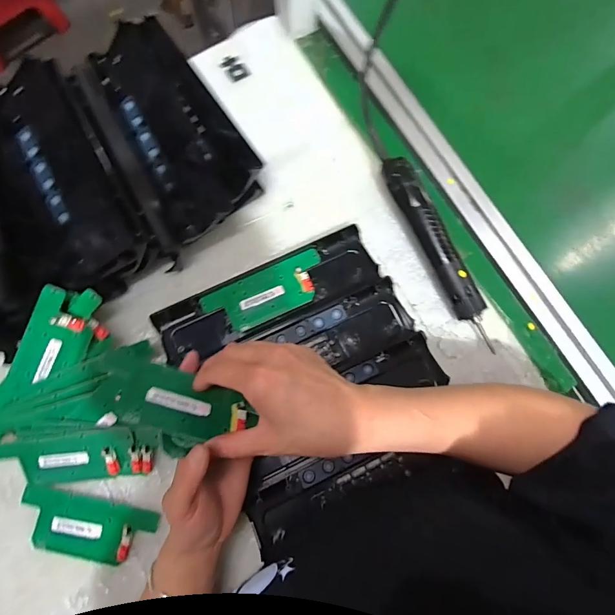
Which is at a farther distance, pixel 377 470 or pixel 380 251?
pixel 380 251

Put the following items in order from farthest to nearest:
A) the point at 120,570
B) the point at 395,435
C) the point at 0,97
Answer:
the point at 0,97, the point at 120,570, the point at 395,435

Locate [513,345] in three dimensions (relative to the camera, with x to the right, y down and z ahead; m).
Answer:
(0.225, 0.041, 0.422)

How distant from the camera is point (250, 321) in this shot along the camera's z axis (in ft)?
1.385

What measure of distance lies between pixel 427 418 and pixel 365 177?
30.4 centimetres

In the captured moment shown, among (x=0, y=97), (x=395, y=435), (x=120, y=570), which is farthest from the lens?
(x=0, y=97)

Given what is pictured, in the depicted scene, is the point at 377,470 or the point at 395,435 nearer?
the point at 395,435

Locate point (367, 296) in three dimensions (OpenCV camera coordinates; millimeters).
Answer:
(66, -12, 427)

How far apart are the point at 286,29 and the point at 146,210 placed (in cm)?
33.0

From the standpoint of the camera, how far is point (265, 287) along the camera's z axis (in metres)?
0.430

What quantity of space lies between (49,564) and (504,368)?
0.499 meters

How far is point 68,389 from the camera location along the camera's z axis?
382 mm

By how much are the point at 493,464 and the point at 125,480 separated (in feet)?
1.138

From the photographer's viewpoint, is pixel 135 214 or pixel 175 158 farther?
pixel 175 158

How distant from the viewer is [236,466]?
1.086 feet

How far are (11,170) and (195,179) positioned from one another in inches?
6.86

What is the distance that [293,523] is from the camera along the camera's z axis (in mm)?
379

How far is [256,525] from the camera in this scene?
37.3 centimetres

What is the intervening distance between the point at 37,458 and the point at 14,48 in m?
1.794

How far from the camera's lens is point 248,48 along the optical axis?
1.694ft

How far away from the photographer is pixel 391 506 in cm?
38.8

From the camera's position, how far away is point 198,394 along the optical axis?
310 millimetres

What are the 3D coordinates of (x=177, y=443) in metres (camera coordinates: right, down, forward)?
(-0.095, 0.100, 0.283)
